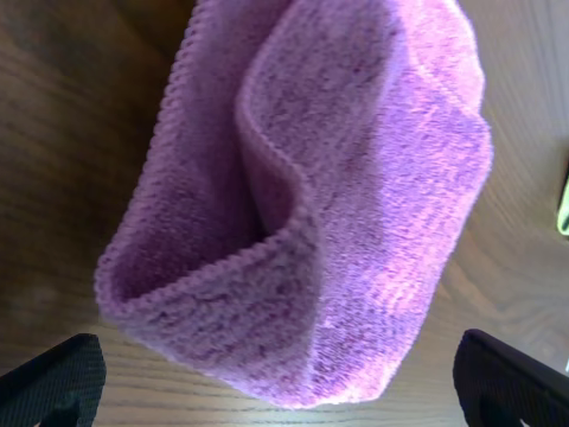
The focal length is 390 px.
the point at (148, 91)–the point at (16, 274) distance (mm) = 57
the point at (148, 91) camera depth (mm) = 104
the point at (448, 242) / the point at (362, 89) distance (mm) = 86
Euclidean the point at (300, 294)–the point at (127, 240) (mm) = 39
the point at (127, 240) observed depth (mm) = 77
farther one between the point at (448, 242) and the point at (362, 89) = point at (448, 242)
closer to viewer the point at (365, 336) vs the point at (16, 274) = point at (16, 274)
